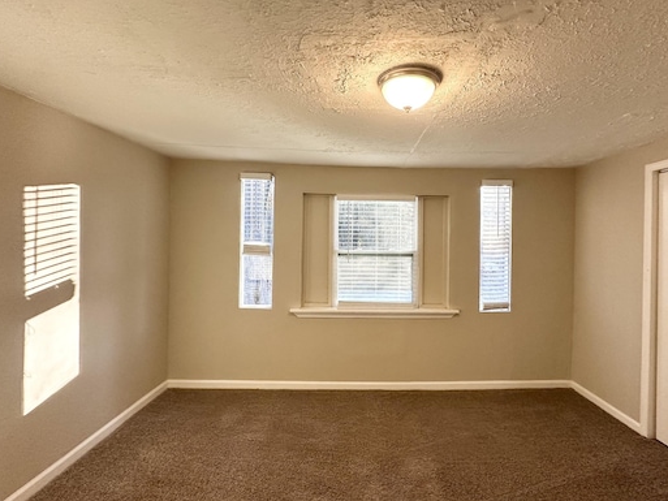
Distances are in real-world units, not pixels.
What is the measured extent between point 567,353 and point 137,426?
4.02m

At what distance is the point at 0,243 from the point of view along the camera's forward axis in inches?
75.7

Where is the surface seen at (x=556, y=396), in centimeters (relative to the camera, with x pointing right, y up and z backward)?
(218, -142, -337)

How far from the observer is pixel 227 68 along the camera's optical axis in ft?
5.19

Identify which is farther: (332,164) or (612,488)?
(332,164)

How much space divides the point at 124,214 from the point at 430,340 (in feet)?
9.79

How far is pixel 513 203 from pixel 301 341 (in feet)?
8.51

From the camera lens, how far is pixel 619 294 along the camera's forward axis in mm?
2908

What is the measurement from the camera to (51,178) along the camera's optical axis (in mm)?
2228

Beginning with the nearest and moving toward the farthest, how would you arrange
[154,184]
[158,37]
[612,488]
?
[158,37]
[612,488]
[154,184]

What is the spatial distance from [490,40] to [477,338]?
3.03m

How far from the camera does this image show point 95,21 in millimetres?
1272

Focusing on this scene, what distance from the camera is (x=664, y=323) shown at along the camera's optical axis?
2.50 meters

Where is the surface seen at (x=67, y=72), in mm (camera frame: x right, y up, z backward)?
(-1215, 821, -1710)

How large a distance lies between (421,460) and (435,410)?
780 mm

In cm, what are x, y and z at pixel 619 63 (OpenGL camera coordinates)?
(117, 77, -137)

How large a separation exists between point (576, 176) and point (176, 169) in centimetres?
405

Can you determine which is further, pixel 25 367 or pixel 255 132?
pixel 255 132

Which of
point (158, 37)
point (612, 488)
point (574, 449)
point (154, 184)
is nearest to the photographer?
point (158, 37)

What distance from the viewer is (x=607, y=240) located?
3044 millimetres

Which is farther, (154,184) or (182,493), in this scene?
(154,184)

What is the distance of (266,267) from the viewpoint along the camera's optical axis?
3.71 meters

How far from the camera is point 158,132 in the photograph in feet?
8.80
